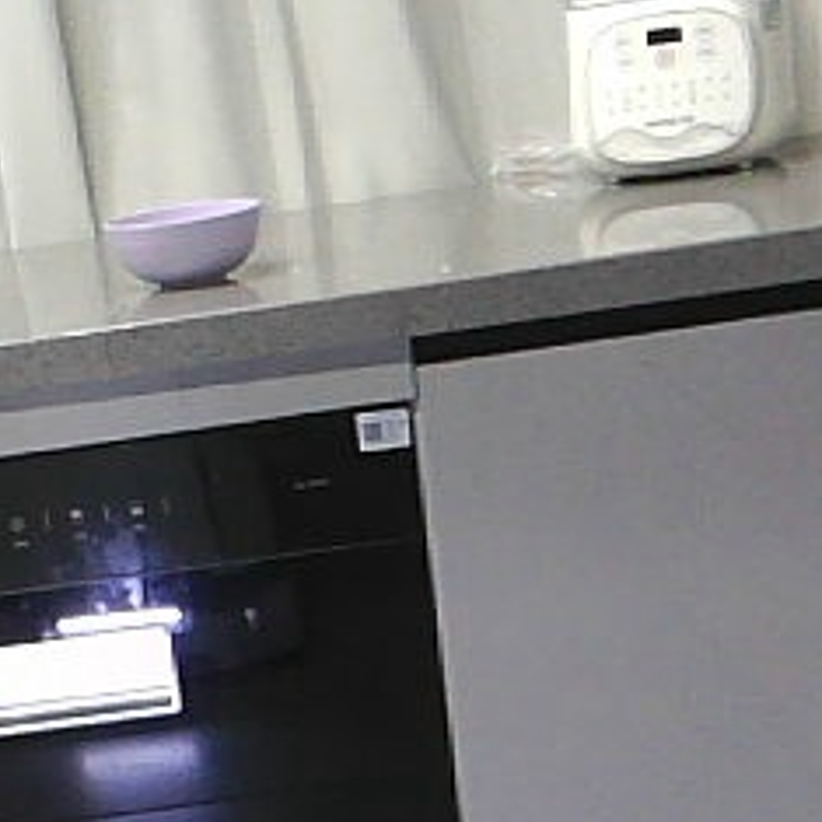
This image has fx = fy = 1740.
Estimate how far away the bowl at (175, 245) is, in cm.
140.7
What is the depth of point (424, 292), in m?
1.276
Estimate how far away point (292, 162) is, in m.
1.883
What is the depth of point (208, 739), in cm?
141.9
